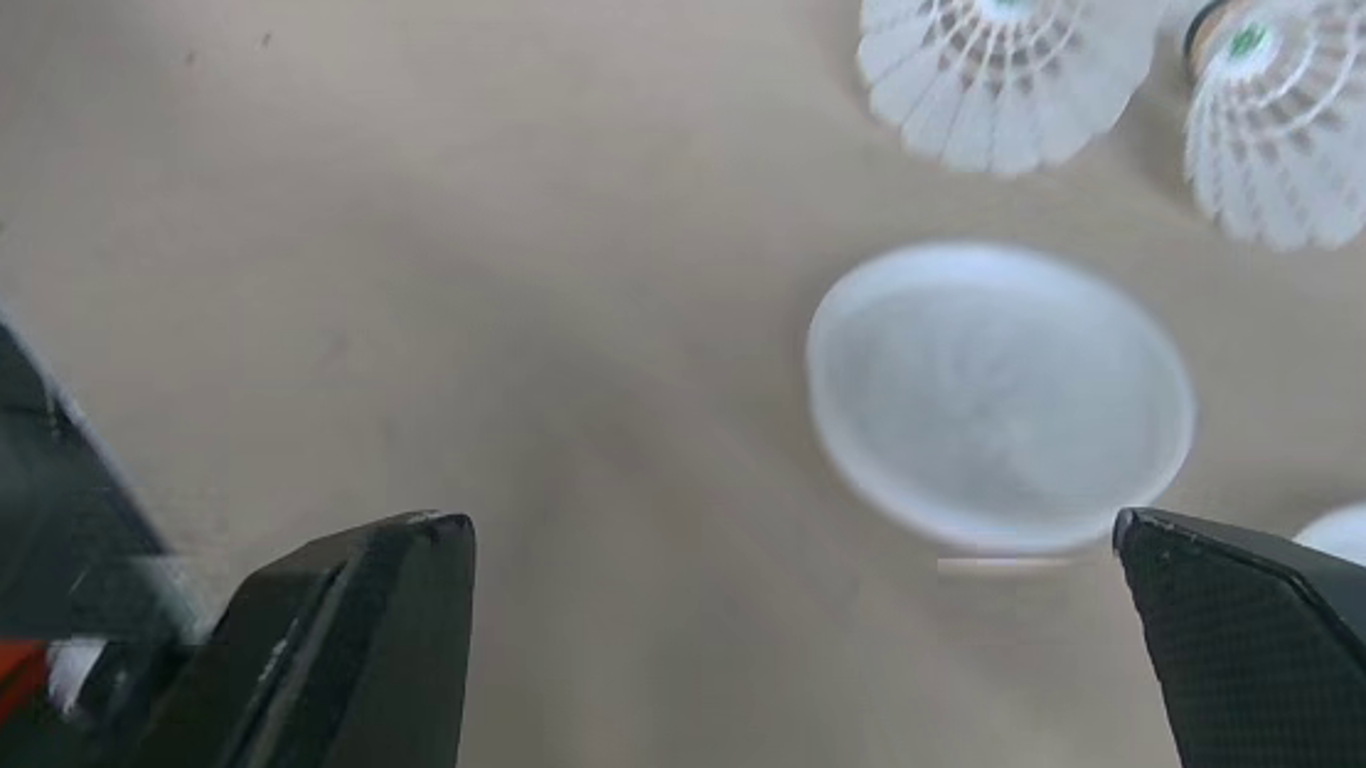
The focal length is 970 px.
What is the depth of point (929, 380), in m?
0.168
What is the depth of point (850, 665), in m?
0.135
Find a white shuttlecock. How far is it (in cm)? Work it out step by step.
Pixel: (1010, 16)
Edges: (862, 15), (1154, 34)
Size in the image = √((1154 - 862)² + (34 - 15)²) = 293 px
Actual size ≈ 6.8 cm
Distance = focal length × actual size / size in the image = 970 × 6.8 / 293 = 22.5 cm
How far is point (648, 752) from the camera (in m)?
0.125
